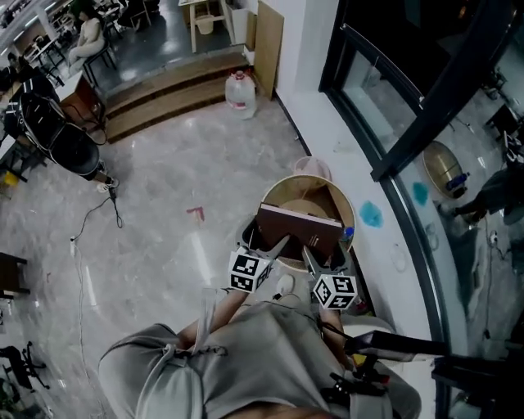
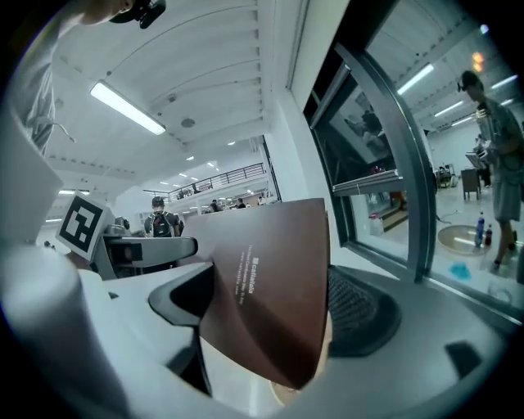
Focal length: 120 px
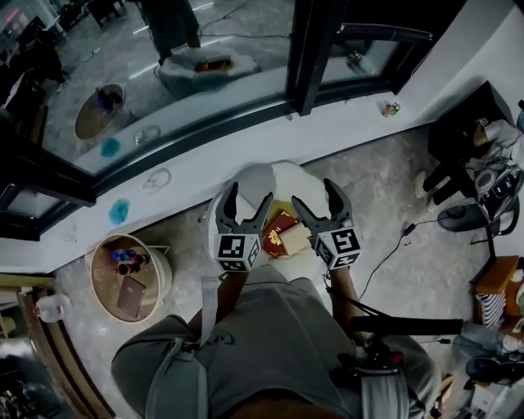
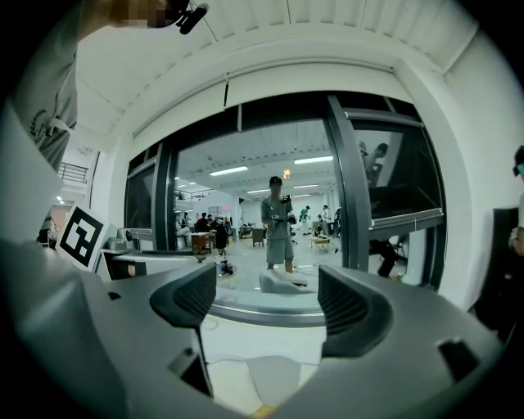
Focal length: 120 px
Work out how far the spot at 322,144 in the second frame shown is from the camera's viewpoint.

It's roughly 3.9 ft from the lens.

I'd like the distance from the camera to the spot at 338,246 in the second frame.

The camera is 4.2 ft from the spot at 338,246 in the second frame.

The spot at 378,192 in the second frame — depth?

Close to 2.0 ft.

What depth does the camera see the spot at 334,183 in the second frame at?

I'd estimate 3.9 ft.

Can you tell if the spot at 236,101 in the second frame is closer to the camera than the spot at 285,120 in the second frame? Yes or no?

No

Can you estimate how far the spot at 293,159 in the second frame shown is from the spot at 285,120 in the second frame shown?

It comes to 1.6 ft.

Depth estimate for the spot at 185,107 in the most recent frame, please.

Looks like 2.9 ft.

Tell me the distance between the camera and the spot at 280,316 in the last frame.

2.4 ft or so.

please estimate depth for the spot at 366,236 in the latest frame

Its depth is about 1.9 ft.

